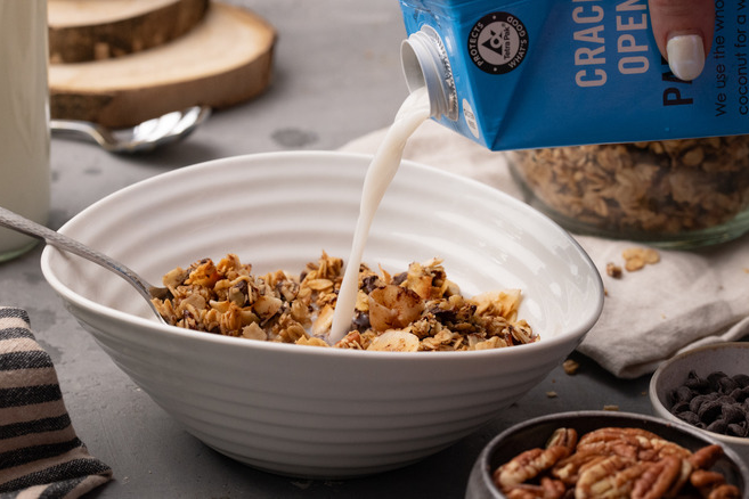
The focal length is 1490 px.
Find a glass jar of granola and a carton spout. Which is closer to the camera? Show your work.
Glass jar of granola: pixel (660, 187), depth ≈ 59.7 cm
Carton spout: pixel (430, 71), depth ≈ 49.4 cm
Depths: 49.4 < 59.7
Closer to the camera: carton spout
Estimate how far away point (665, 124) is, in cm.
49.4
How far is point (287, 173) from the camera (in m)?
0.58
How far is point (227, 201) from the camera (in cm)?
56.9
